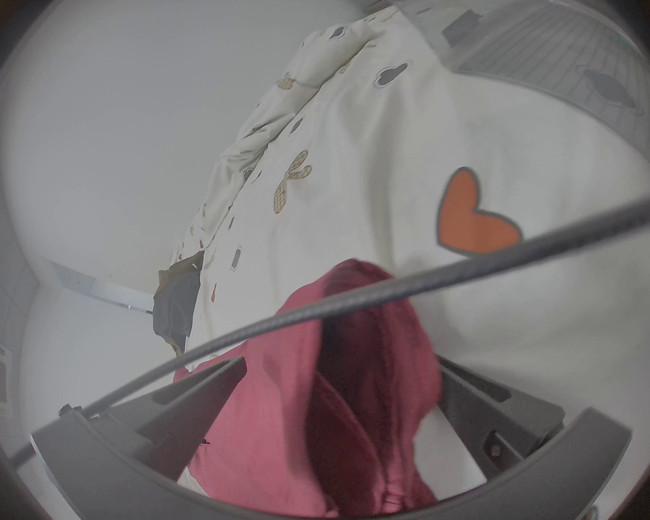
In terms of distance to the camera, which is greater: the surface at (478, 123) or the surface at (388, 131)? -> The surface at (388, 131).
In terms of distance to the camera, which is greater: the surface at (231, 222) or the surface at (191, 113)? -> The surface at (191, 113).
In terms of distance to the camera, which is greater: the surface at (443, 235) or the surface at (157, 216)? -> The surface at (157, 216).
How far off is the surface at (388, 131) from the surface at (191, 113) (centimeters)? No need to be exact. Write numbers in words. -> One hundred nine centimetres.
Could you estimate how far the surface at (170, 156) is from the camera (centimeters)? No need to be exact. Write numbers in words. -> Seventy-nine centimetres.
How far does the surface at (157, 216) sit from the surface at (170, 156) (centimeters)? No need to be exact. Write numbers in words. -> Fifty centimetres.
